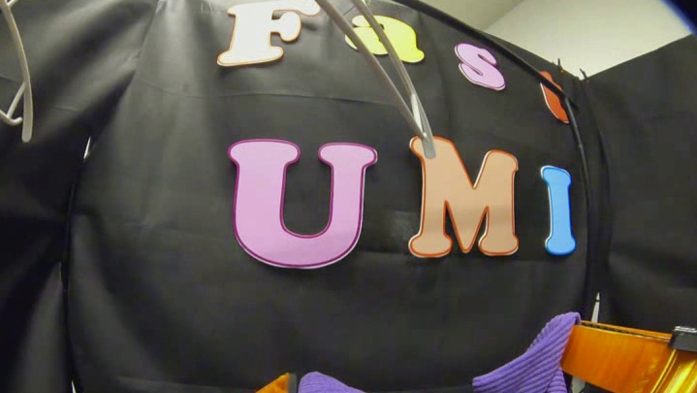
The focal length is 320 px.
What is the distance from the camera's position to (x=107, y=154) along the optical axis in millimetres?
514

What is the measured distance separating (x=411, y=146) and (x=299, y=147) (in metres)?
0.25

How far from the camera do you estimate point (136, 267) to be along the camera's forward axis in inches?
18.39

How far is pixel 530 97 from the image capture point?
2.567ft

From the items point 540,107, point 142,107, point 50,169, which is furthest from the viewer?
point 540,107

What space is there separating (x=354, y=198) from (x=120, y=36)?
28.86 inches

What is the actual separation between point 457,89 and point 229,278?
0.75 m

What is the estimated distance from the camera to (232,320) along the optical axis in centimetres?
50.4

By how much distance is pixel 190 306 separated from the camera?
19.05 inches

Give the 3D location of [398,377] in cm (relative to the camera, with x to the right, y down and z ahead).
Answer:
(12.5, 43.0, 55.1)

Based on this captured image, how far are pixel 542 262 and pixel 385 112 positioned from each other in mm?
583

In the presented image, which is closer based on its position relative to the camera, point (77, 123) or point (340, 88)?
point (77, 123)

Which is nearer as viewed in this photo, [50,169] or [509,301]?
[50,169]

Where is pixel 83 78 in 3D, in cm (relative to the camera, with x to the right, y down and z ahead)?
(-53.0, -31.6, 42.8)

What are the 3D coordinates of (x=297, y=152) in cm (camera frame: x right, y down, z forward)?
(-10.2, -10.3, 62.2)

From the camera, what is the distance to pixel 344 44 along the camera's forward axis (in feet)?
2.30

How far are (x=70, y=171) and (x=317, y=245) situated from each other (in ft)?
1.82

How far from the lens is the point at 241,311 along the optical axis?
51.6 centimetres

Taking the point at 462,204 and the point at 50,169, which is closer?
the point at 50,169

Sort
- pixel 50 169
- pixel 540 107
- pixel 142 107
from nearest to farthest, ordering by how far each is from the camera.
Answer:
pixel 50 169
pixel 142 107
pixel 540 107

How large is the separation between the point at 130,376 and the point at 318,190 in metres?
0.58

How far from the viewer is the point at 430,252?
0.63 metres

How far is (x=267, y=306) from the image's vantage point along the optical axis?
53.5 cm
